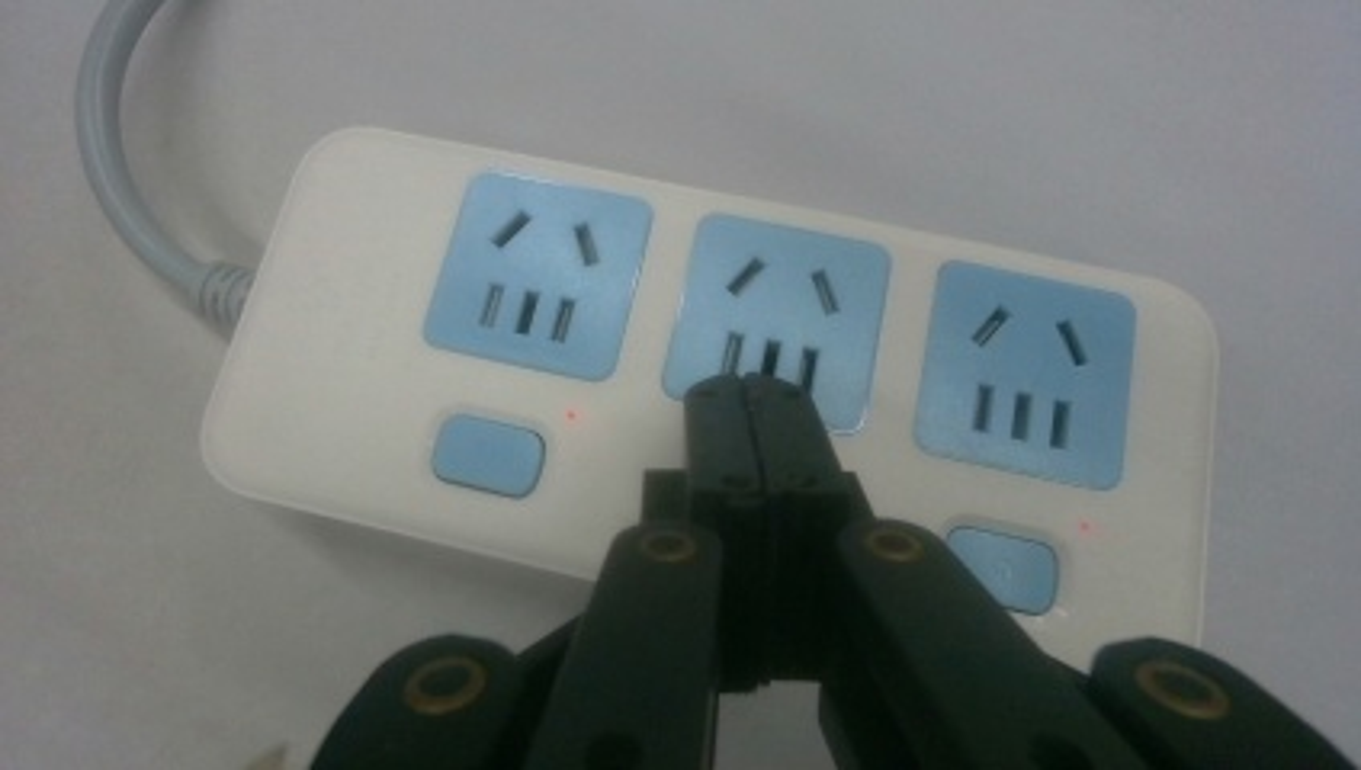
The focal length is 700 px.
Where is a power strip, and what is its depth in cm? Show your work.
Location: (502, 296)
Endpoints: (249, 308), (1208, 490)
Size in the image = sqrt((1208 - 249)^2 + (490 - 308)^2) = 976 px
Real size: about 16.3 cm
Distance from the camera = focal length * real size / size in the image = 700 * 16.3 / 976 = 11.7 cm
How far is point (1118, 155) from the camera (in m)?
0.157
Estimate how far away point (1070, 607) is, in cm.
10.8
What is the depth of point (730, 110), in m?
0.160
